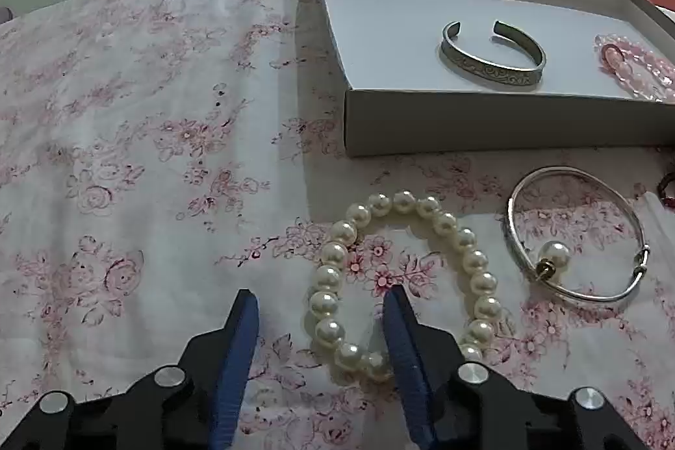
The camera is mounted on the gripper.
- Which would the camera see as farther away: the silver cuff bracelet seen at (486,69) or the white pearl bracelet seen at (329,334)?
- The silver cuff bracelet, it's more distant.
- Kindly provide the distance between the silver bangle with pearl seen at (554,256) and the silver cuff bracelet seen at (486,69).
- Around 4.7 inches, point to point.
